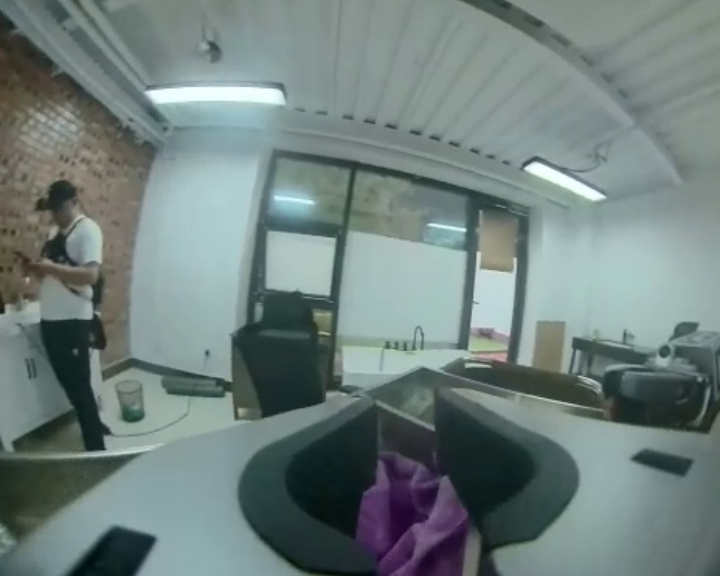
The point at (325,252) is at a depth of 2.57 meters.
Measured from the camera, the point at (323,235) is 2.56 meters away.
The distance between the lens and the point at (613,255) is 2.24 meters.
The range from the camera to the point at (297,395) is 1.20 meters.
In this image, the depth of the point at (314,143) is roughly 2.33 meters.
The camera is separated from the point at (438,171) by 2.52 meters.
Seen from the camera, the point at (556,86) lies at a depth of 1.03 meters.
